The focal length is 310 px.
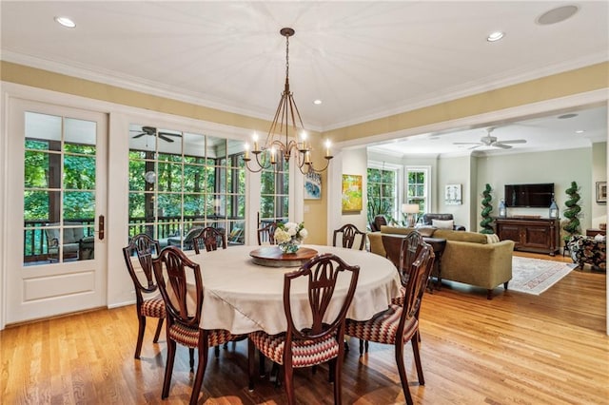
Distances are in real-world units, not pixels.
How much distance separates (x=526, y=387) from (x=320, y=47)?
123 inches

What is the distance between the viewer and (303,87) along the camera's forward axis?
395 centimetres

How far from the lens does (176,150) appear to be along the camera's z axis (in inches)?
162

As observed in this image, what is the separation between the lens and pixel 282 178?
17.4ft

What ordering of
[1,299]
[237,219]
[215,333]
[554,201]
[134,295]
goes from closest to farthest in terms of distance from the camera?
[215,333] → [1,299] → [134,295] → [237,219] → [554,201]

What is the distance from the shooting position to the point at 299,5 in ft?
7.45

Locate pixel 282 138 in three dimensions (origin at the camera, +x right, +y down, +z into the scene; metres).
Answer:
(-0.38, -1.08, 5.29)

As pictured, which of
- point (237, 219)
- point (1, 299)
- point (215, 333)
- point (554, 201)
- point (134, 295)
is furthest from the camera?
point (554, 201)

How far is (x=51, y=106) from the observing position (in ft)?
10.8

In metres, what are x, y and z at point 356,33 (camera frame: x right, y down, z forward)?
(0.44, -1.43, 2.66)

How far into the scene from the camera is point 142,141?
12.7 feet

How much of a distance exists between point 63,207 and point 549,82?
17.4ft

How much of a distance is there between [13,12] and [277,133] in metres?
3.32

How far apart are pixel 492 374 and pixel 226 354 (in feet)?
6.78

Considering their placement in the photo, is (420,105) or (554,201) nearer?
(420,105)

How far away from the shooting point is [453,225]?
824cm

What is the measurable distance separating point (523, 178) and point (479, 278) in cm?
584

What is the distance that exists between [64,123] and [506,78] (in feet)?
15.9

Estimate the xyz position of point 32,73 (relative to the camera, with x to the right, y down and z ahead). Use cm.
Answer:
(-272, -129, 314)

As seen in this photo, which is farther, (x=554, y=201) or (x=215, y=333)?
(x=554, y=201)

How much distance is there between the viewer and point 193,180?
14.0 ft

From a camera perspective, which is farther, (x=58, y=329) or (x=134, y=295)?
(x=134, y=295)

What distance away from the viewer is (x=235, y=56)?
122 inches
